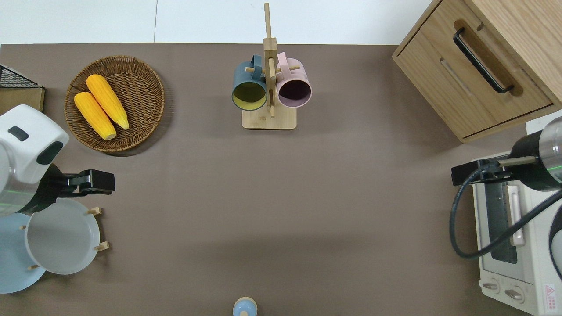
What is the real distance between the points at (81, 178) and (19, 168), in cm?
10.6
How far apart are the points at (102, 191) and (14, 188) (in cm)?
15.6
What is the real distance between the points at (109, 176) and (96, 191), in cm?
3.0
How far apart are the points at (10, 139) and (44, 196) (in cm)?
8.4
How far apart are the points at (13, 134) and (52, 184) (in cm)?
8.2
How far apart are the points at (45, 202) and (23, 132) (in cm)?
10.0
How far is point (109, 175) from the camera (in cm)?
46.7
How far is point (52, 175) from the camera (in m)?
0.389
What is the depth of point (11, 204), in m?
0.328
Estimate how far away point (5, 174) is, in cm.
30.8
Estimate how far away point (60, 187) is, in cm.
40.3
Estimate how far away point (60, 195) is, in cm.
42.9
